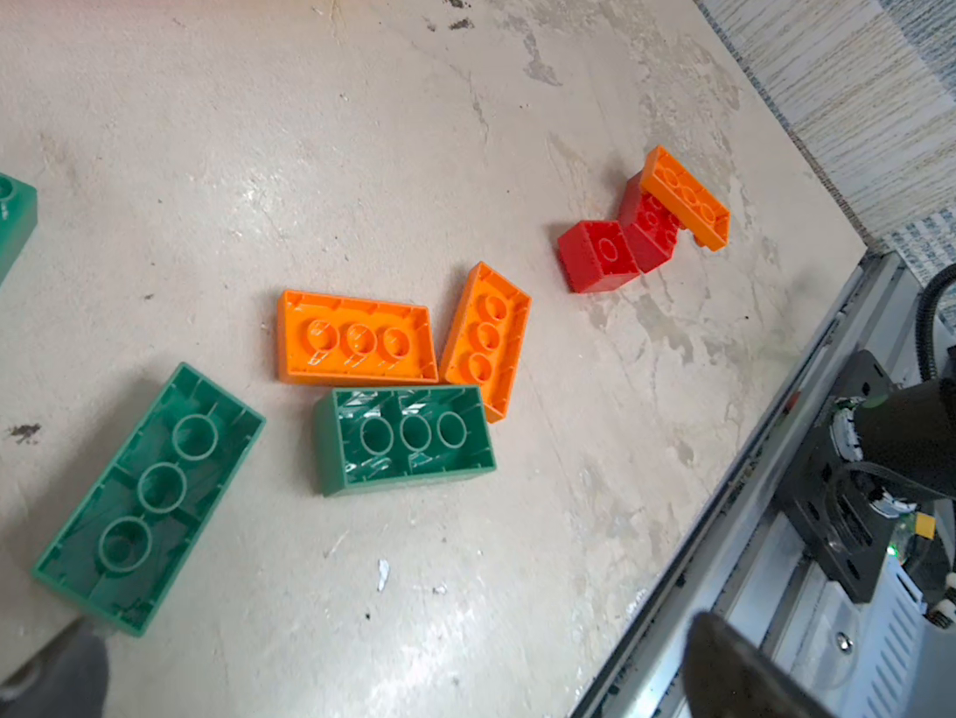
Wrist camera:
Q1. If the lens is focused on the red lego seen at (593, 249), should I tell the photographer to turn the focus farther or nearer to sharpen the green lego seen at (115, 559)?
A1. nearer

Q2. If you're looking at the red lego seen at (593, 249) in the image and want to look at the green lego seen at (115, 559) next, which way do you shift your gaze, right or left?
A2. left

Q3. In a depth visualization where nearer surfaces are drawn brighter, which would appear darker, the red lego seen at (593, 249) or the green lego seen at (115, 559)?
A3. the red lego

Q4. In the camera image, which one lacks the other on its right side: the red lego seen at (593, 249) or the green lego seen at (115, 559)?
A4. the red lego

